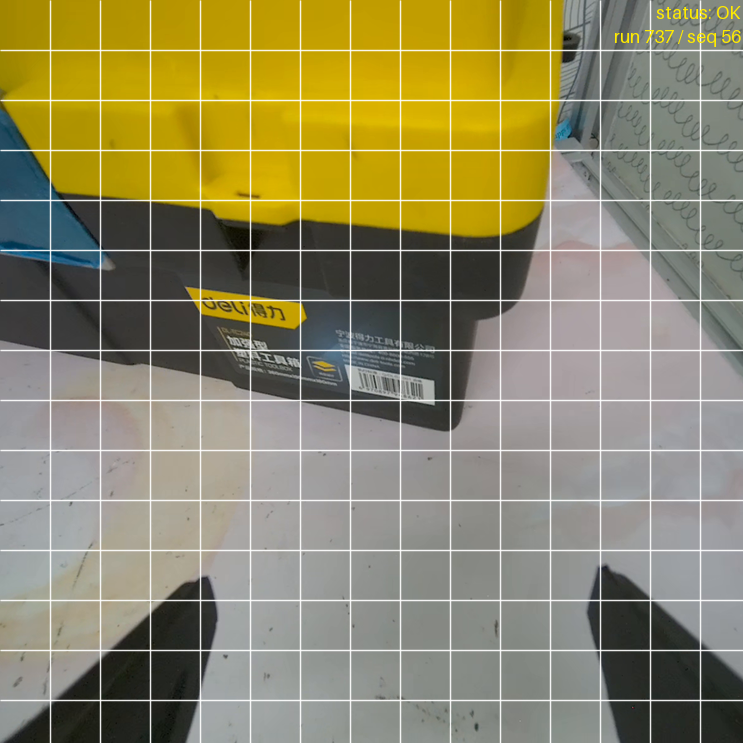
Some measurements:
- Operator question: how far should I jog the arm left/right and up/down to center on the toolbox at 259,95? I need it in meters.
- 0.035 m left and 0.097 m up.
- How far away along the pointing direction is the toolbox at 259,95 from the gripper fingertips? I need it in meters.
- Roughly 0.057 m.
